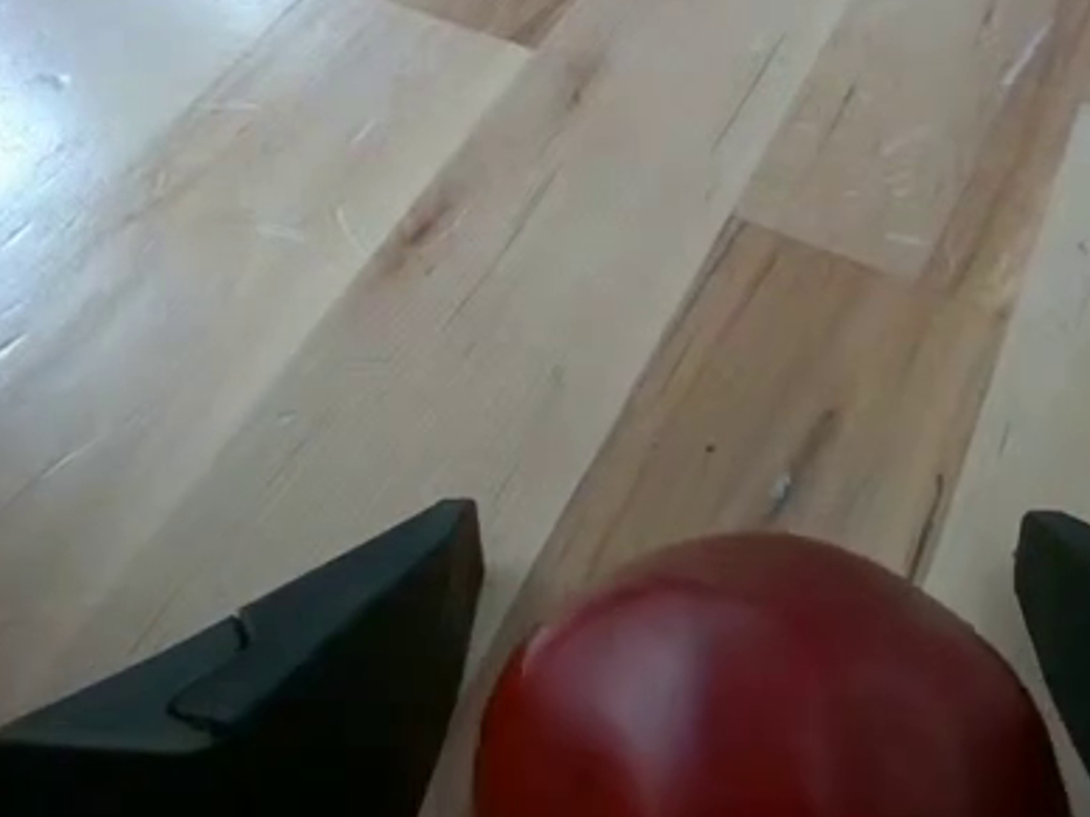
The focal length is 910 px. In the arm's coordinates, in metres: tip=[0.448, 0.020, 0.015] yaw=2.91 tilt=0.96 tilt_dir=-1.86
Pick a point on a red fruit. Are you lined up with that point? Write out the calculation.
Red fruit: at (771, 734)
Where the gripper would land if lowered vertically: (750, 564)
Gap right in the image ≈ -0.003 m
Gap up in the image ≈ -0.026 m
Image right, in the arm's axes = (cos(yaw), sin(yaw)) = (cos(2.91), sin(2.91)) = (-0.973, 0.230)
Image up, in the arm's axes = (-sin(yaw), cos(yaw)) = (-0.230, -0.973)
Move = gap right * image right + gap up * image up = -0.003 * (-0.973, 0.230) + (-0.026) * (-0.230, -0.973) = (0.009, 0.025) m
Goal = tip + move = (0.448, 0.020) + (0.009, 0.025) = (0.457, 0.045) m
Distance to move = sqrt(0.009^2 + 0.025^2) = 0.027 m
Lined up (within 0.02 m)? 0.027 >= 0.02, so no
